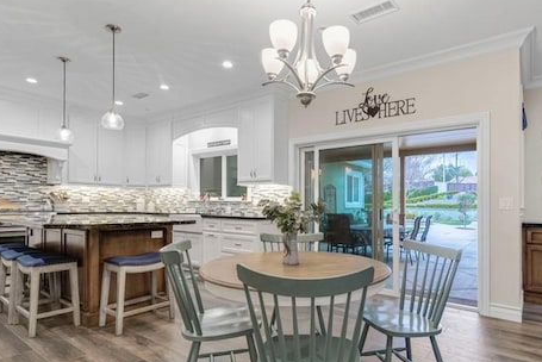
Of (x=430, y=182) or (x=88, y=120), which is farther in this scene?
(x=430, y=182)

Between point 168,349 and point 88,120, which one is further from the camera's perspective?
point 88,120

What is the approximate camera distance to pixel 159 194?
7311 millimetres

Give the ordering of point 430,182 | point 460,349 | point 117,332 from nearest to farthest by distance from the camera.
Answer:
point 460,349
point 117,332
point 430,182

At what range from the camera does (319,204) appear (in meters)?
2.17

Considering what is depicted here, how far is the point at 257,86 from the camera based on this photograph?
5.01 meters

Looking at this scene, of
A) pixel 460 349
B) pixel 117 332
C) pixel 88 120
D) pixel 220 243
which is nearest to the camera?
pixel 460 349

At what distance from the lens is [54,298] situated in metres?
3.76

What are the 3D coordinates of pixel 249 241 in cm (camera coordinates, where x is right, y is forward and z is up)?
(-28, 482, -87)

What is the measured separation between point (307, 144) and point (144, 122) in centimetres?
381

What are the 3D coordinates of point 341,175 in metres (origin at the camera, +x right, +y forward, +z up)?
(1.00, 4.65, 0.07)

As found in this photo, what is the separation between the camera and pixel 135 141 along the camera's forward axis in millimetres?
7073

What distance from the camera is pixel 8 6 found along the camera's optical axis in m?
3.23

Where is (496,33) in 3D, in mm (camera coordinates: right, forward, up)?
(2185, 3134, 1421)

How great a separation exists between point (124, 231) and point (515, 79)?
4.16m

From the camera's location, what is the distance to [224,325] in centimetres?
189

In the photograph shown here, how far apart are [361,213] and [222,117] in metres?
2.87

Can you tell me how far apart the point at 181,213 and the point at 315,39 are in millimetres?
4194

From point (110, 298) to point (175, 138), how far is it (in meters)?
3.62

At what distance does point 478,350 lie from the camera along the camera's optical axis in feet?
7.89

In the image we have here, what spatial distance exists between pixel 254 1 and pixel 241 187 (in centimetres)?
363

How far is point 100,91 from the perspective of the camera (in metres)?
5.45

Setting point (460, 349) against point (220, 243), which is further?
point (220, 243)
